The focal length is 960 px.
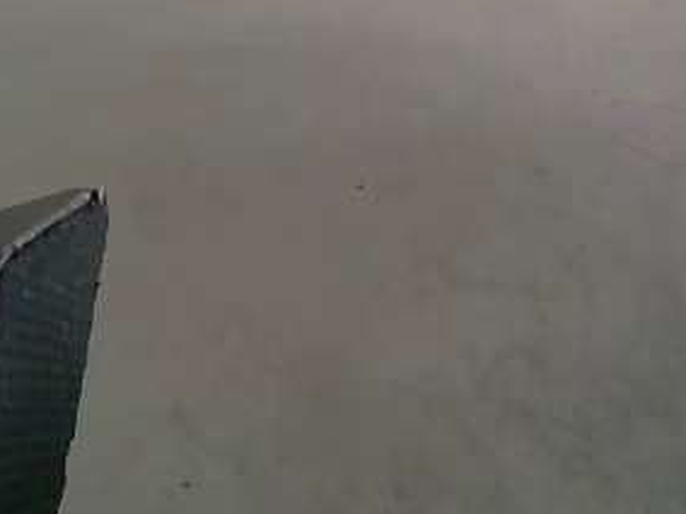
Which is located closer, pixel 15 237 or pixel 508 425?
pixel 15 237

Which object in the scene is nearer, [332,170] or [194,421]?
[194,421]

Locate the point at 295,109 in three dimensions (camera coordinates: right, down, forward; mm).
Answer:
(-12, -38, 241)

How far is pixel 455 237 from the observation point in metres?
0.212

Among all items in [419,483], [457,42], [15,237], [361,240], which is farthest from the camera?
[457,42]

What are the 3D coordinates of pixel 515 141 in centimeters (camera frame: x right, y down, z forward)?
(4.4, -3.0, 24.4)

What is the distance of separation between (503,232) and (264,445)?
0.260 feet

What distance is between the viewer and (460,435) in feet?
0.569

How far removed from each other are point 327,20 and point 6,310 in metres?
0.221

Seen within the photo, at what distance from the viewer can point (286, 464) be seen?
0.164 metres

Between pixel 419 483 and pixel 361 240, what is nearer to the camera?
pixel 419 483

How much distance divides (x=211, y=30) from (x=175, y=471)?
0.148 meters

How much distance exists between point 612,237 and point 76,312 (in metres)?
0.152

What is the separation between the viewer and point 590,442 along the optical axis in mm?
175

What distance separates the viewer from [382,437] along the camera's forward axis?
0.560ft

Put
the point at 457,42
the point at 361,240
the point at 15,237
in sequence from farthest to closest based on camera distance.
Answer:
the point at 457,42 > the point at 361,240 > the point at 15,237

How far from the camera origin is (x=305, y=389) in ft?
0.578

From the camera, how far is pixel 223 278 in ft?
0.637

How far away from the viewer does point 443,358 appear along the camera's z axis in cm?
18.6

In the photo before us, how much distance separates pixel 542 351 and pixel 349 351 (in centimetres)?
3.8

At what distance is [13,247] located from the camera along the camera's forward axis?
0.079 meters

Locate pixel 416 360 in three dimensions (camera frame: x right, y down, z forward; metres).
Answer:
(0.014, 0.019, 0.185)
